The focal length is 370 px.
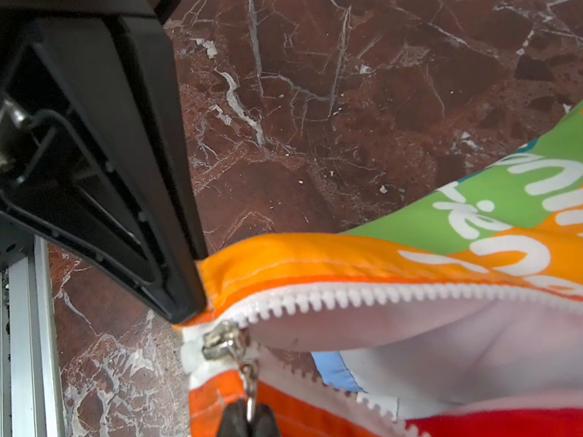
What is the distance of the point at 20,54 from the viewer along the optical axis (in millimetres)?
75

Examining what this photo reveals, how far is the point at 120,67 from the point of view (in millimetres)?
89

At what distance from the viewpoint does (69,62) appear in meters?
0.08

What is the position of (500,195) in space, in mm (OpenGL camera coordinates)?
(93, 10, -186)

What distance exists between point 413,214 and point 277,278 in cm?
10.1

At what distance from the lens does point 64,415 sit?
26.6 cm

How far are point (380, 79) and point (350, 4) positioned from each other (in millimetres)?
112

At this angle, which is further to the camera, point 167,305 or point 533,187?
point 533,187

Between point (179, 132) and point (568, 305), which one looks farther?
point (568, 305)

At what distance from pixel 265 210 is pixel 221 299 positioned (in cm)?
20.7

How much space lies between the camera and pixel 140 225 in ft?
0.32

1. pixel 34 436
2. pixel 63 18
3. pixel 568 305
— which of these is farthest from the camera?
pixel 34 436

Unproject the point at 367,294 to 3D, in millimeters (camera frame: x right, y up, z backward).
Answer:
(19, -19, -106)

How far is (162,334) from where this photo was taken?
279 mm

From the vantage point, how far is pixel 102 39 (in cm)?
8.6

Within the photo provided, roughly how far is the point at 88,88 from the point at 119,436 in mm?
252

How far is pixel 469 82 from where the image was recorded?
1.066ft

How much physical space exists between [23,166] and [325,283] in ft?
0.31

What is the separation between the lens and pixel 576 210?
0.17 meters

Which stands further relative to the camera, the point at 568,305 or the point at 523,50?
the point at 523,50

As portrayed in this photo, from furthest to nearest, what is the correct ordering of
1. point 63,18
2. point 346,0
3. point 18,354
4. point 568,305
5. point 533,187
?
1. point 346,0
2. point 18,354
3. point 533,187
4. point 568,305
5. point 63,18

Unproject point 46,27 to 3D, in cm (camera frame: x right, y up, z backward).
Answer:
(-5.3, 3.9, -7.4)
